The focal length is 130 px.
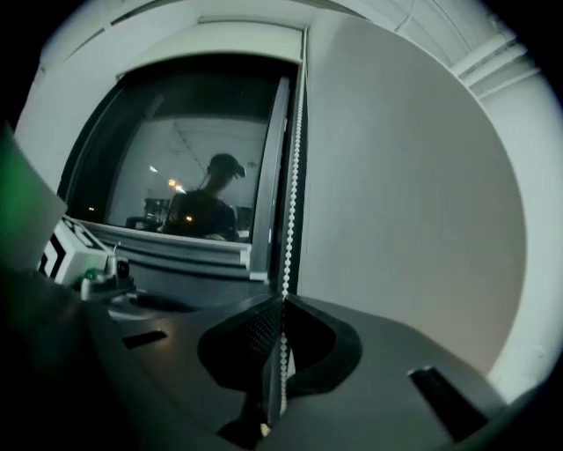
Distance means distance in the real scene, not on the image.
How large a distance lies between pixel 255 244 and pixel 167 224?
186 millimetres

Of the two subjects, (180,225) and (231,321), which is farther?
(180,225)

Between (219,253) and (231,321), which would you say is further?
(219,253)

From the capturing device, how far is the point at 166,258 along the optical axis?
0.207 metres

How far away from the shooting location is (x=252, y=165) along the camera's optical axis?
25.6 centimetres

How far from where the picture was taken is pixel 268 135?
0.254m

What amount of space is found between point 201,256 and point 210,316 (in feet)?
0.639

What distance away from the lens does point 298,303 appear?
3.64 inches

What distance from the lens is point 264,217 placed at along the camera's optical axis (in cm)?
24.5

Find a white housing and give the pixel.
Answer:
[247,40]

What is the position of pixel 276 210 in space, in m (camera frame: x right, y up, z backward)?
(-0.012, 0.029, -0.255)

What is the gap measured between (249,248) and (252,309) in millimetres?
165

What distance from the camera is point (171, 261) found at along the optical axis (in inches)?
8.23

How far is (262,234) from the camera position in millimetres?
242

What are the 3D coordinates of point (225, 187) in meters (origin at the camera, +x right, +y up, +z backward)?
(-0.113, 0.076, -0.245)

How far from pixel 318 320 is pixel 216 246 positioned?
0.702 feet

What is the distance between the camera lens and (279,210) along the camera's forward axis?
256 mm
